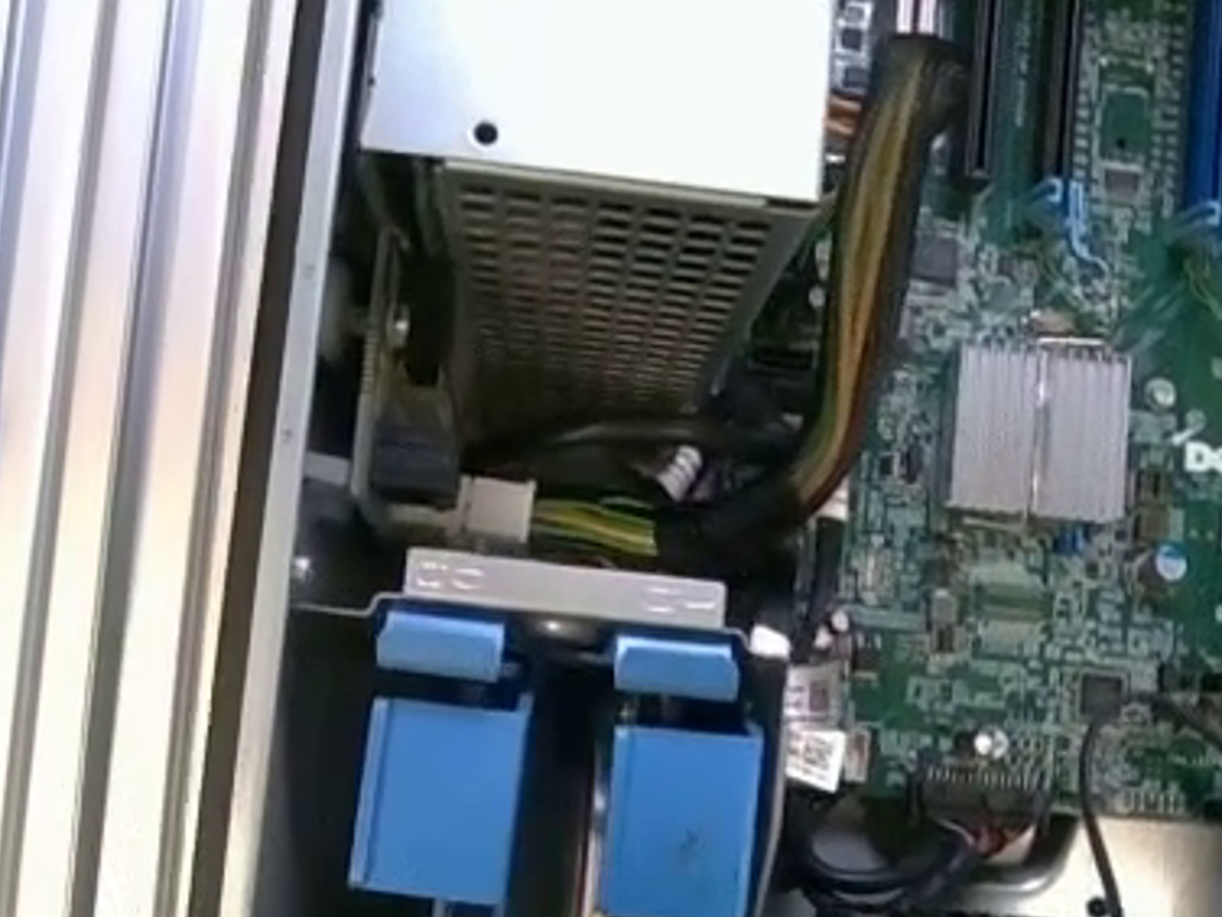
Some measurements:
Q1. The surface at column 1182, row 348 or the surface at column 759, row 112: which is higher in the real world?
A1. The surface at column 759, row 112.

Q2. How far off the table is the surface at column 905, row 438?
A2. 2.0 cm.

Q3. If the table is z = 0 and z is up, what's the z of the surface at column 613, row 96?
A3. 16.5 cm.

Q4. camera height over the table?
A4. 33.0 cm.

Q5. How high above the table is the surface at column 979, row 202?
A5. 1.9 cm.

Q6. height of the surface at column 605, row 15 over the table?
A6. 16.5 cm.

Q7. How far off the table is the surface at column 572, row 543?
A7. 9.3 cm.

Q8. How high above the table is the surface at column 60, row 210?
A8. 0.0 cm.

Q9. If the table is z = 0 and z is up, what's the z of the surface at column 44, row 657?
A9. 0.0 cm.

